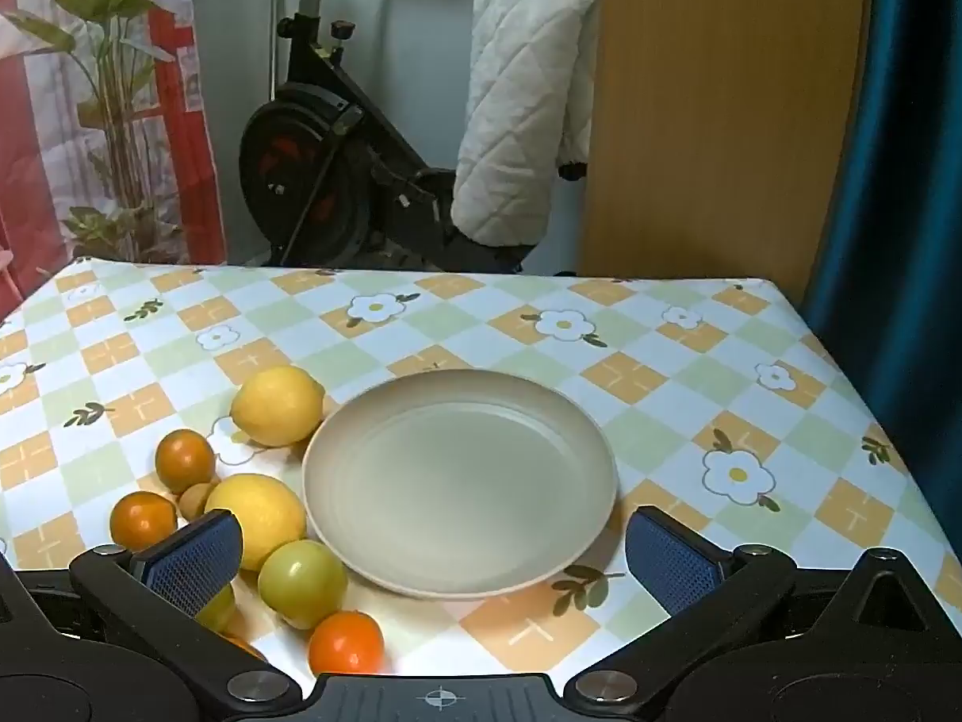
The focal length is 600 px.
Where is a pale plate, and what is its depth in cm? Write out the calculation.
Pixel: (445, 483)
Edge pixels: (303, 484), (617, 484)
Size in pixels = 617 - 303 = 314 px
Real size ≈ 19.3 cm
Depth = focal length · real size / size in pixels = 600 · 19.3 / 314 = 36.9 cm
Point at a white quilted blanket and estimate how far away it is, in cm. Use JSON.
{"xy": [529, 114], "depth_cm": 80.9}
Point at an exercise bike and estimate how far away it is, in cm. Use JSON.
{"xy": [335, 186], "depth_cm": 134.3}
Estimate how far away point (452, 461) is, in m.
0.39
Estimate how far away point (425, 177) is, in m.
1.03
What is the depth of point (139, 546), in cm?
30.9
